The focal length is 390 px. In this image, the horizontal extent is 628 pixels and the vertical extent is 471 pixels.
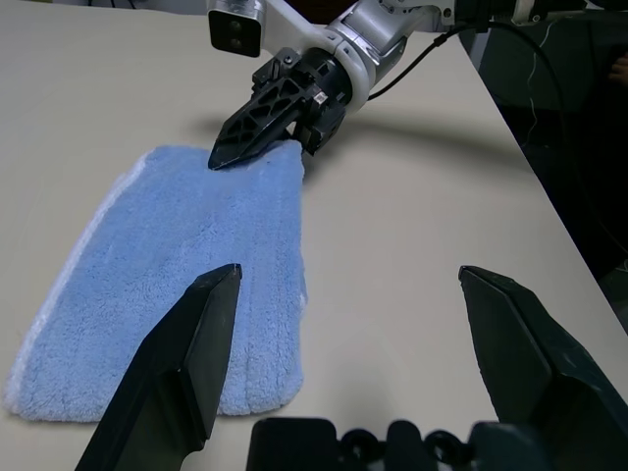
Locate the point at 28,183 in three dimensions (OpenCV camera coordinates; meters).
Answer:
(-0.211, -0.043, 0.287)

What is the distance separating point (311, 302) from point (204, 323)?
0.141 metres

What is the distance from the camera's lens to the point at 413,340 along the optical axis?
21.0 centimetres

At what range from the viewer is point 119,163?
0.310 metres

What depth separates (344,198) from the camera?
0.296m

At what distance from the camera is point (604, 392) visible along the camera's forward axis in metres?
0.064

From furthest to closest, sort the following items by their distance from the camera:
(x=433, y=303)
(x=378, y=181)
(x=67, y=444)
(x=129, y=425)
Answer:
(x=378, y=181), (x=433, y=303), (x=67, y=444), (x=129, y=425)

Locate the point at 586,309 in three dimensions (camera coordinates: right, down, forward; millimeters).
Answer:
(170, 43, 230)

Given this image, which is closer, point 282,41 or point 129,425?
point 129,425

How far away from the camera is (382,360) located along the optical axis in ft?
0.656

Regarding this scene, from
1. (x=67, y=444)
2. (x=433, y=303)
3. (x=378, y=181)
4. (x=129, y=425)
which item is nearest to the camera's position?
(x=129, y=425)

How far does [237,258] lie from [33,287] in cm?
11.8

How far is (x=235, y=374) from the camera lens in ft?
0.578

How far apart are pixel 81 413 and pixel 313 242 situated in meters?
0.156

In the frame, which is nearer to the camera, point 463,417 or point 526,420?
point 526,420

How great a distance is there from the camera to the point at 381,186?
31.0 centimetres

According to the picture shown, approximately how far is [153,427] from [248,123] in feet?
0.779

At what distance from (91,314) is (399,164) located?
0.847ft

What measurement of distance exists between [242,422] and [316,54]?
254mm

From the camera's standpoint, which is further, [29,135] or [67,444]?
[29,135]

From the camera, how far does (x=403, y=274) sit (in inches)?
9.59

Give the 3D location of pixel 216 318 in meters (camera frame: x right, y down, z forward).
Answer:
(-0.023, 0.020, 0.095)

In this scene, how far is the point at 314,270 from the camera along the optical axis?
0.242m
